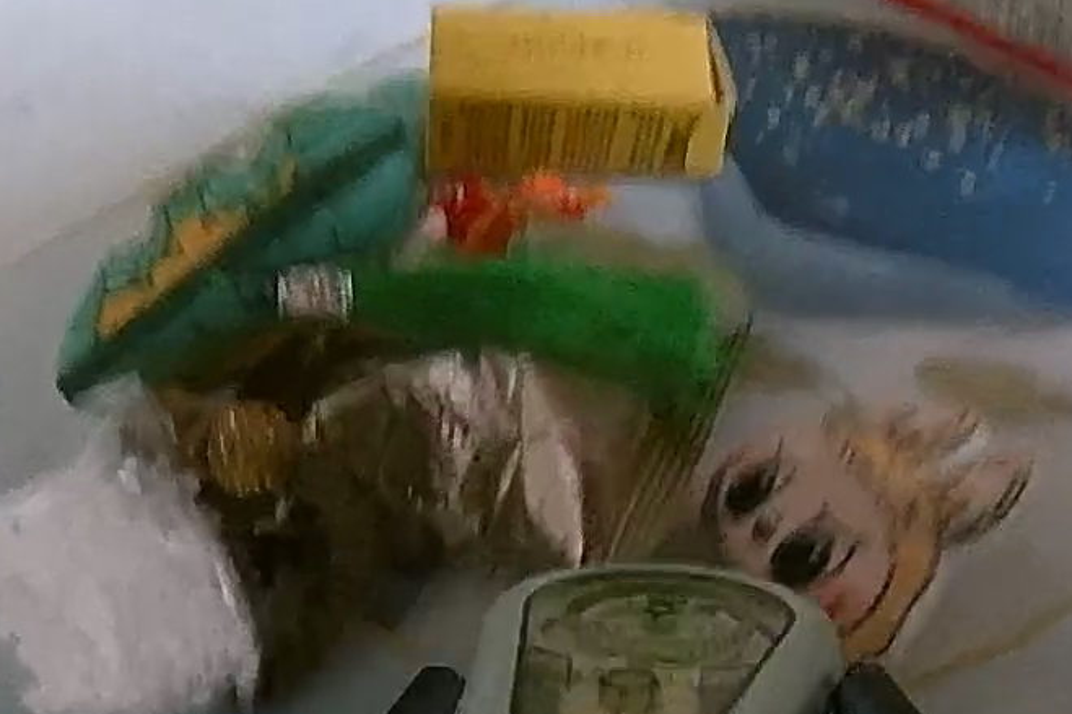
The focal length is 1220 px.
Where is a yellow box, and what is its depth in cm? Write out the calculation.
Position in the image: (631, 95)
Endpoints: (428, 89), (732, 93)
Size in pixels = sqrt((732 - 428)^2 + (93 - 89)^2) = 304 px
Real size: about 7.6 cm
Distance = focal length * real size / size in pixels = 1220 * 7.6 / 304 = 30.5 cm
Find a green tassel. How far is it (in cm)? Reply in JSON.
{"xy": [641, 329], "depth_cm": 23.6}
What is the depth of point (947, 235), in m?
0.30
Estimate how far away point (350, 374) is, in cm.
21.5
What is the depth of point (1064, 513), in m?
0.24
